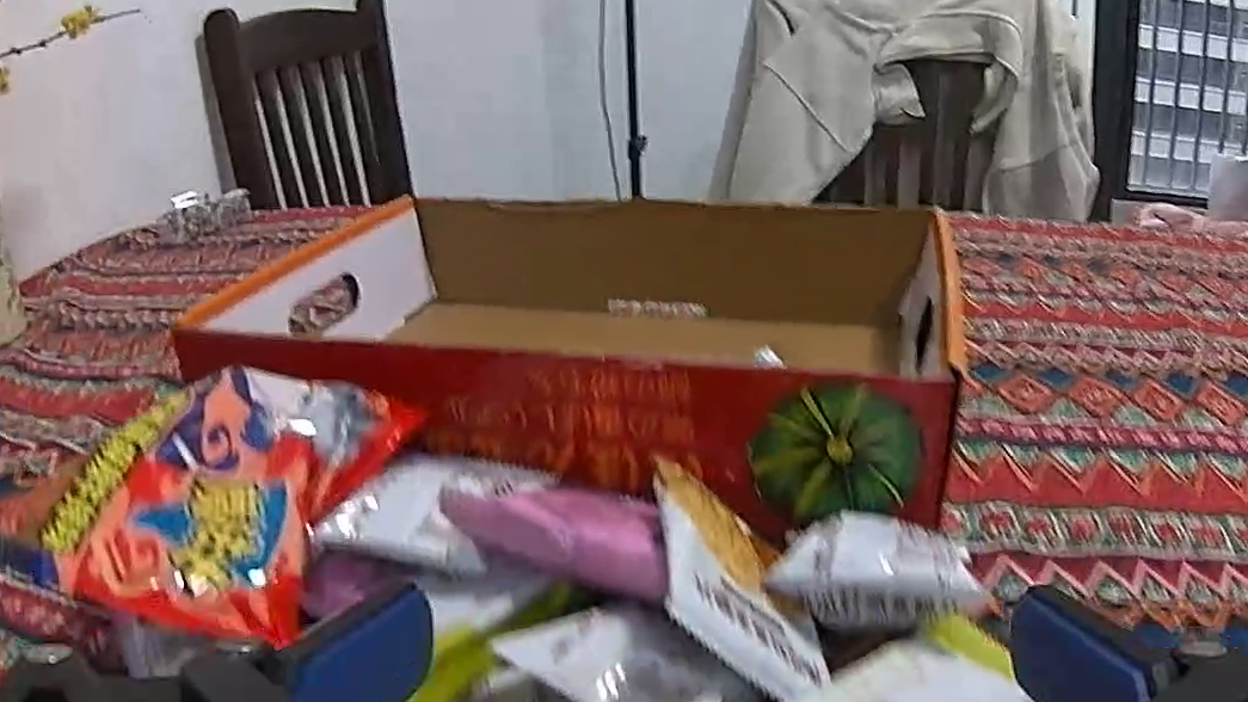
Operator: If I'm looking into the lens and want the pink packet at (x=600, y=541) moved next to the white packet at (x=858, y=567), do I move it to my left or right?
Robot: Left.
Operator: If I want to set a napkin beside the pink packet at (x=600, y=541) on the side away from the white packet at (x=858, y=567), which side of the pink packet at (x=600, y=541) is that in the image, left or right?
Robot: Left.
